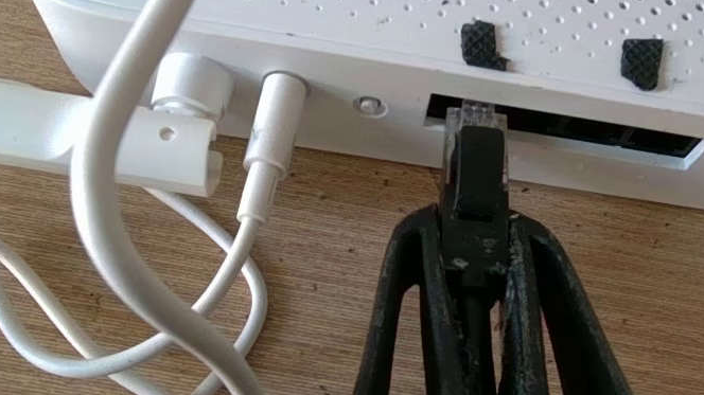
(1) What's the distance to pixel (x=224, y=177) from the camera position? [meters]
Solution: About 0.150 meters
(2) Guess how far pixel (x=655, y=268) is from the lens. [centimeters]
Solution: About 14.4 centimeters
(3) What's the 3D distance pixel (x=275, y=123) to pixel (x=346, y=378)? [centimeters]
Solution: About 5.0 centimeters
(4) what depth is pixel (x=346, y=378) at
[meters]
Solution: About 0.131 meters
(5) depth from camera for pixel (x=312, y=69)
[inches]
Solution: About 4.8 inches
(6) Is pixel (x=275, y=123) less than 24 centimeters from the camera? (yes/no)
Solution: Yes
